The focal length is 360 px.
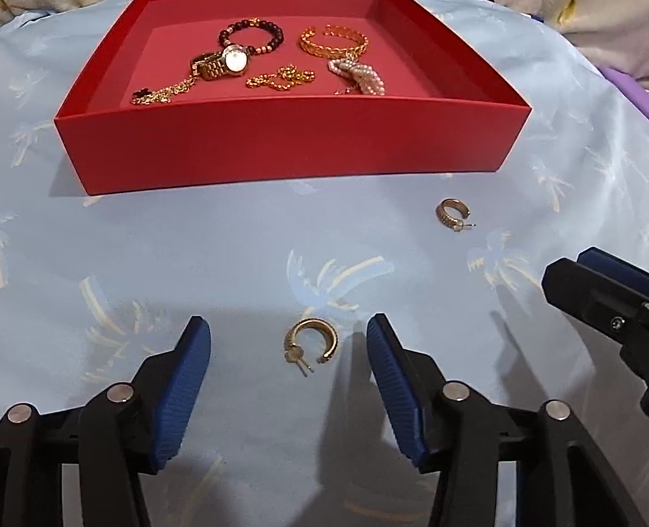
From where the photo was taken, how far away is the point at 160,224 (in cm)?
14.9

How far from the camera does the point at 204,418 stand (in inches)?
4.24

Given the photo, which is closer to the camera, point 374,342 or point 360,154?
point 374,342

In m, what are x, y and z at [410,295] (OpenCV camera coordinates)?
(0.036, 0.013, 0.147)

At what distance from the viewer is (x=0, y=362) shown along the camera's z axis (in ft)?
0.320

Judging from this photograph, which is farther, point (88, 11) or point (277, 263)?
point (88, 11)

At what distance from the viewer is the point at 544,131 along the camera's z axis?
0.251 metres

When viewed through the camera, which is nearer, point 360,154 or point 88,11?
point 360,154

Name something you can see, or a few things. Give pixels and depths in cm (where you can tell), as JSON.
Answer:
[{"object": "gold watch", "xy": [221, 64], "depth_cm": 21.3}, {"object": "gold hoop earring", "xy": [312, 346]}, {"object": "gold chain", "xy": [280, 79]}, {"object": "red tray", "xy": [286, 145], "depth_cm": 15.7}, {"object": "gold bangle", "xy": [333, 42]}, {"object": "dark bead bracelet", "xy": [253, 30]}]

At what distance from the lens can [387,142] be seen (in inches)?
6.58

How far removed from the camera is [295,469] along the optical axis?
103mm

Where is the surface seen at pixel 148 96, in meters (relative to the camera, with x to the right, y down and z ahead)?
(-0.114, -0.108, 0.198)

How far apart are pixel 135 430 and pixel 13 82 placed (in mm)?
327

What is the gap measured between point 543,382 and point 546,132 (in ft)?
0.719

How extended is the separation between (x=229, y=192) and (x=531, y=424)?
15.3 centimetres

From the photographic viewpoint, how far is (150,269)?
136mm

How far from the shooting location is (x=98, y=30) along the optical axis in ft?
0.831

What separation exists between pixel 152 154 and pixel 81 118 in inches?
1.47
